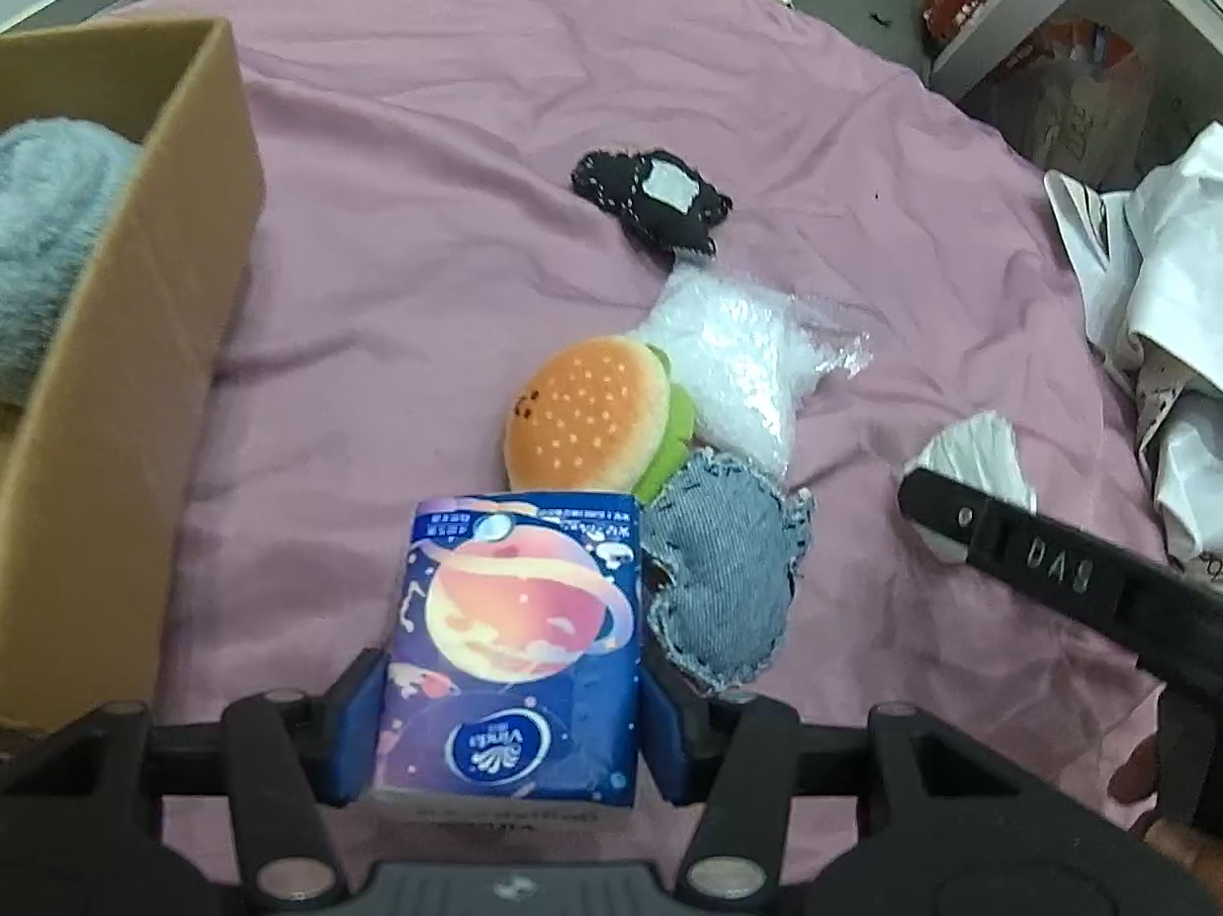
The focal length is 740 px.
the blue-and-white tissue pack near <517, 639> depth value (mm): 136
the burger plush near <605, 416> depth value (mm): 196
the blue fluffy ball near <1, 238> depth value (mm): 152
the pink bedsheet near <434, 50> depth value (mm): 324
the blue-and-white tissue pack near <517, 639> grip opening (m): 0.046
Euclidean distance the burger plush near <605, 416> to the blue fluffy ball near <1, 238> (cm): 17.2
